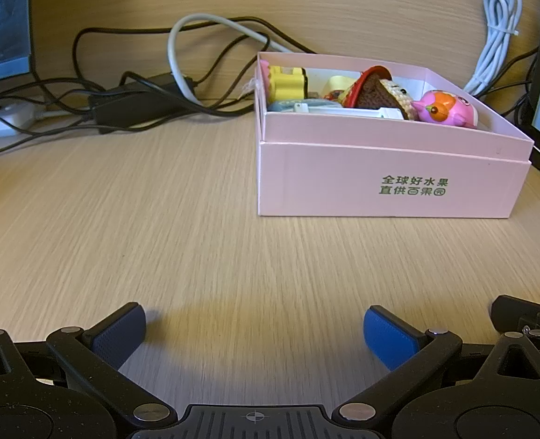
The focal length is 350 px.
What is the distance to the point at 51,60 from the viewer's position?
1.104 ft

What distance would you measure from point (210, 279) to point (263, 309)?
0.032 metres

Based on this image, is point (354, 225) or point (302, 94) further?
point (302, 94)

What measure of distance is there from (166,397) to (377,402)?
8.9cm

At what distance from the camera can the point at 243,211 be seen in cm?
21.7

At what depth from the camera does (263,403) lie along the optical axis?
0.395 feet

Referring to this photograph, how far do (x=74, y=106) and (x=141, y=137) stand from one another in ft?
0.477

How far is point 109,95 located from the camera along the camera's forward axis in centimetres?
31.3

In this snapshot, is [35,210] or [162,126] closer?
[35,210]

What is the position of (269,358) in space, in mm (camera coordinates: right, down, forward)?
(0, 58, 138)

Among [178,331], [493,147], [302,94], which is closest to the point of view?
[178,331]

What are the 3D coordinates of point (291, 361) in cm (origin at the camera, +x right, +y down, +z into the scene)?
(0.9, 5.9, 13.7)

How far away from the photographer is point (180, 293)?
164mm

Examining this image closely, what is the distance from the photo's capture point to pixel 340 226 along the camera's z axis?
0.202 meters

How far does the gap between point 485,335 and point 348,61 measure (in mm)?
267

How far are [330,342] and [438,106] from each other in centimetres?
15.9

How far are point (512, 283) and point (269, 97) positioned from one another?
22.4cm

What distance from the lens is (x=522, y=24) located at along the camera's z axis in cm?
29.2

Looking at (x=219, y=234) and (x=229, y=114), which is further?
(x=229, y=114)

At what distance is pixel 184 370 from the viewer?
13.0cm

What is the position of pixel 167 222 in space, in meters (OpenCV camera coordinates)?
(-0.062, 0.002, 0.207)

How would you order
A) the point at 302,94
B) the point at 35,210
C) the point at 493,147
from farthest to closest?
the point at 302,94
the point at 35,210
the point at 493,147

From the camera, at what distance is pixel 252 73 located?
36.6 cm
